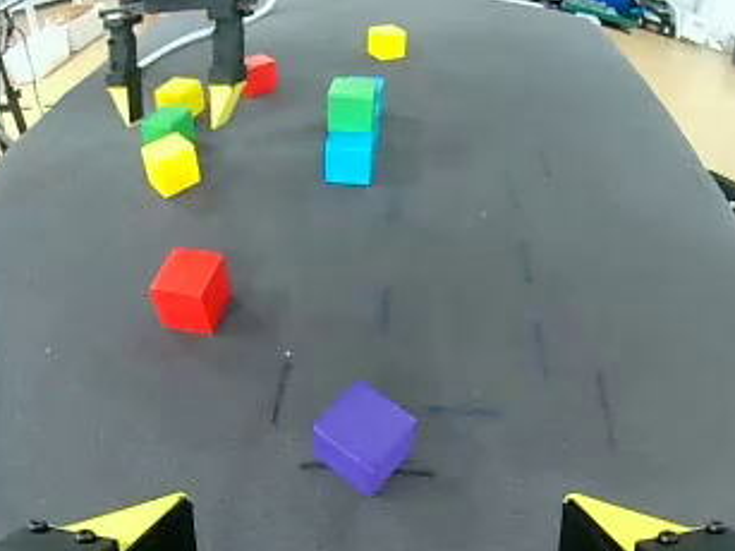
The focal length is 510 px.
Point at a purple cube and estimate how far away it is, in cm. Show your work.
Position in the image: (367, 432)
Edge pixels: (335, 470), (394, 404)
Apparent size = sqrt((394 - 335)**2 + (470 - 404)**2) = 89 px
True size ~ 3.6 cm
Depth = focal length * true size / apparent size = 510 * 3.6 / 89 = 20.6 cm
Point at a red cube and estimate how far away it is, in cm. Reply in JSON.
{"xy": [192, 288], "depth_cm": 23.0}
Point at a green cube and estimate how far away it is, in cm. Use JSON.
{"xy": [350, 97], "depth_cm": 30.2}
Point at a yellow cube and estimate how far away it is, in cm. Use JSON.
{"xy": [171, 161], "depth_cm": 30.5}
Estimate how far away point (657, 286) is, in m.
0.290
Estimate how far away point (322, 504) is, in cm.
19.9
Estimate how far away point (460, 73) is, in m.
0.474
